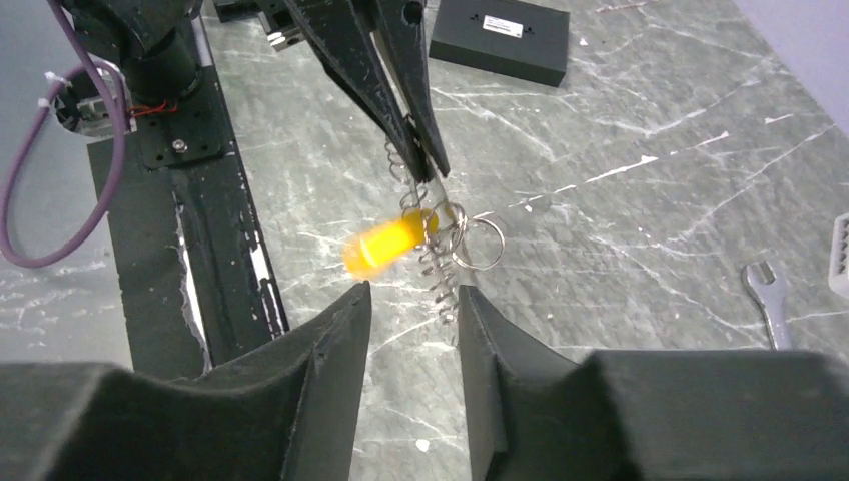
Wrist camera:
Is the yellow key at most 2 cm off-axis relative to the gripper? True or false?
Answer:
False.
Down or up: in the picture, where is the yellow key compared with the black box located at (503, 37)?
Answer:
Down.
Keeping the gripper fixed, which way in the image must the black box located at (503, 37) be moved to line up with it: left or right?
Answer:
Left.
In this wrist-camera image, is the yellow key closer to the camera than the black box located at (503, 37) or farther from it?
Answer:
Closer.
